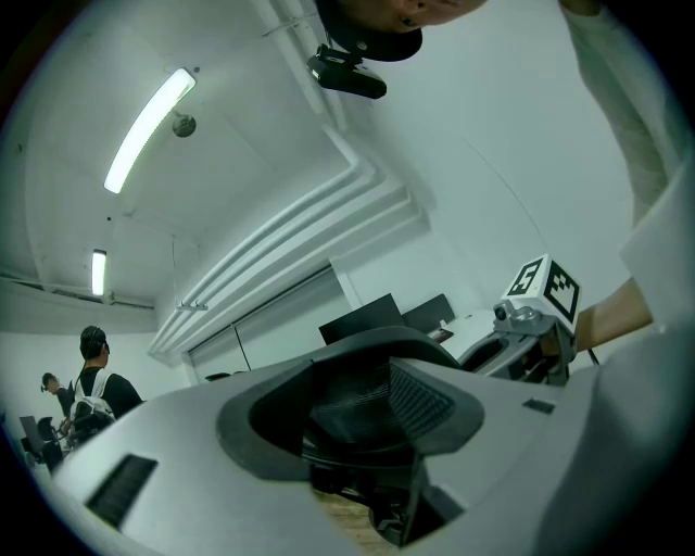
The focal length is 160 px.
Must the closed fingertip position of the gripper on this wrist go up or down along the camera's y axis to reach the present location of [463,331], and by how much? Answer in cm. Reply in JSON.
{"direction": "down", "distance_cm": 30.0}

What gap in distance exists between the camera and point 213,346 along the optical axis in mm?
2160

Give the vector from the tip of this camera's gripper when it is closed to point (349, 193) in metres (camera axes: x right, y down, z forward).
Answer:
(0.000, -0.704, 1.067)

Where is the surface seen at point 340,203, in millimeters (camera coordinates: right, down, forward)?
(-60, -589, 1221)

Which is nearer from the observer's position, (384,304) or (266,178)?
(384,304)

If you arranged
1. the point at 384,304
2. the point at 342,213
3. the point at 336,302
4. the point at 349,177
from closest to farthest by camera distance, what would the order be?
the point at 349,177 → the point at 384,304 → the point at 342,213 → the point at 336,302

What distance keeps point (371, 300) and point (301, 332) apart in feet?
3.000

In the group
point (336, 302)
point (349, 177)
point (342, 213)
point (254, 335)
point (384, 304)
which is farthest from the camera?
point (254, 335)

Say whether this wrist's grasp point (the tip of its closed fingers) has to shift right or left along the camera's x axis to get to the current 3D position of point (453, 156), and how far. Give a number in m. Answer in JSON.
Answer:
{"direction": "right", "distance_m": 0.601}

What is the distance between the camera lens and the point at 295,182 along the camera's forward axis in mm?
1740

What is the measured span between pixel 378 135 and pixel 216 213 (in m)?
2.292

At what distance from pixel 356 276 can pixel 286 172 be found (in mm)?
1608

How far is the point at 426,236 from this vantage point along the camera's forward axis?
53.59 inches

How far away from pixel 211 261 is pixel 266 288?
1148 millimetres

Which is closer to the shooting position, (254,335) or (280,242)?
(280,242)

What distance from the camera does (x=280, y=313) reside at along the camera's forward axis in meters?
1.860

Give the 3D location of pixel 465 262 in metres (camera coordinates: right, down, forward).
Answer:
(0.925, -0.127, 1.131)

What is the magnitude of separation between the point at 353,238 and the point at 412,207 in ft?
2.074

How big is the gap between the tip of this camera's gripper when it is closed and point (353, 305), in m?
1.340

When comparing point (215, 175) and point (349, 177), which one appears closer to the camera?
point (349, 177)

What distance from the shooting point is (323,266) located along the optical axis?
1694mm

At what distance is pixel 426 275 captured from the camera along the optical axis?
1.324 meters

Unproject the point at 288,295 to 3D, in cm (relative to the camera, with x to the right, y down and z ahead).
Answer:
(-70.2, 20.7, 185.4)

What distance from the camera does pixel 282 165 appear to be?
5.849 feet

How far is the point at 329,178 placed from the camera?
1.652 m

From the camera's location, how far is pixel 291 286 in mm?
1816

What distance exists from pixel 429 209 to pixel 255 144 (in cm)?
198.5
